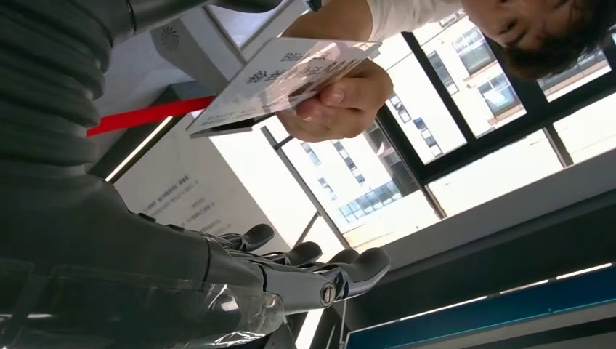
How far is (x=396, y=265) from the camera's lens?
3.069m

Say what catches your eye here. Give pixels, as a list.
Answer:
- card [280,78]
